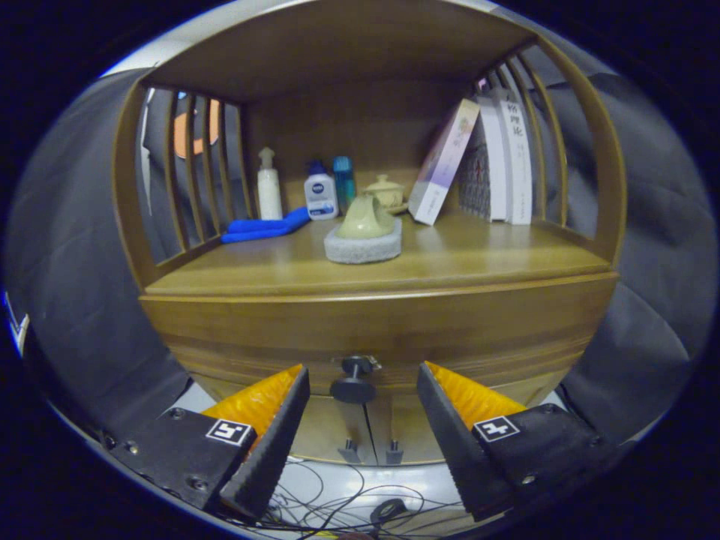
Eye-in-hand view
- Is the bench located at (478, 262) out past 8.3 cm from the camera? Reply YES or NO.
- YES
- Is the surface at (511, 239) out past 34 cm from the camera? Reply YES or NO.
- NO
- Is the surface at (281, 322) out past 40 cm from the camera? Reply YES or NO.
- NO
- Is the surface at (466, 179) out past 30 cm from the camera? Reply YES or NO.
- YES
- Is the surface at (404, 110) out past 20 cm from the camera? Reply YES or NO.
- YES
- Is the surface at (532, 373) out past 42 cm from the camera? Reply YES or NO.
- NO
